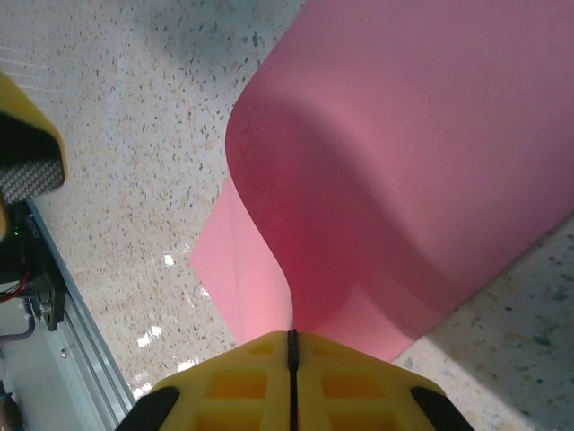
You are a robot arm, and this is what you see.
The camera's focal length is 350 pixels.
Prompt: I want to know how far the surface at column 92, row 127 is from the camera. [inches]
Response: Its depth is about 9.7 in.

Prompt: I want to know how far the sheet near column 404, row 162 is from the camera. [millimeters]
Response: Close to 98 mm.

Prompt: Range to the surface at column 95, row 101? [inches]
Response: Roughly 9.4 in.

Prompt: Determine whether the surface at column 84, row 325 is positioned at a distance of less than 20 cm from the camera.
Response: No.

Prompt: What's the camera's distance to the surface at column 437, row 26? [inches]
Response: I'd say 3.5 in.

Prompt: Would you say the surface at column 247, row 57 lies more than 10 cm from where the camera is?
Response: Yes.

